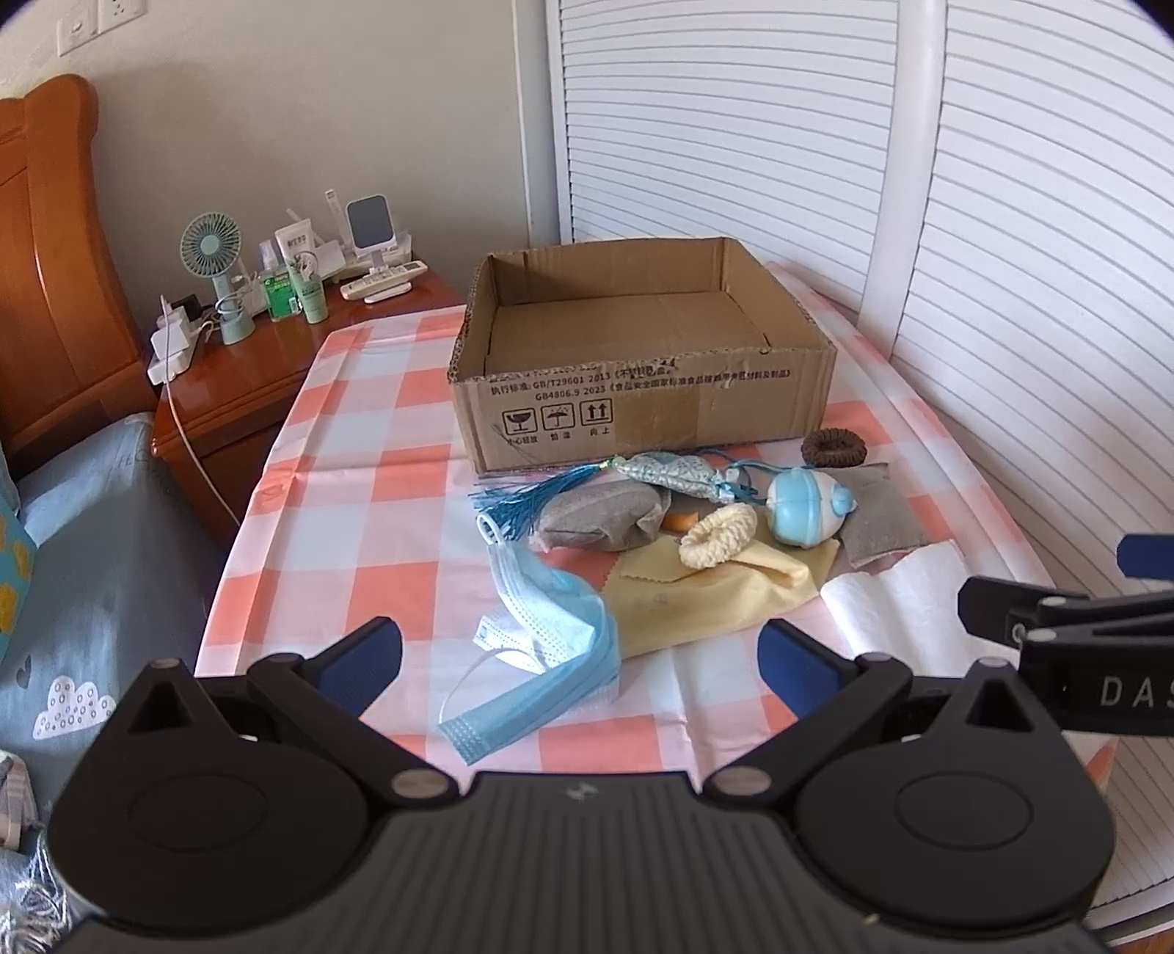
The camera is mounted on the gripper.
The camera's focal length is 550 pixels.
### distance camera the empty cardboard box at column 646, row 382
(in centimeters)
roughly 33.2 centimeters

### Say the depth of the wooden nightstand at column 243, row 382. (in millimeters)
roughly 618 millimeters

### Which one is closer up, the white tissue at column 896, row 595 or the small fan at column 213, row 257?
the white tissue

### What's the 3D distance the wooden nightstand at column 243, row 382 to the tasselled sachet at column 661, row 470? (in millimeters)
roughly 592 millimeters

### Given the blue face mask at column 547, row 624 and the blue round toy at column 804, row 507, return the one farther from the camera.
the blue round toy

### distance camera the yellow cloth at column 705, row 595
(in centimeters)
roughly 28.2 centimeters

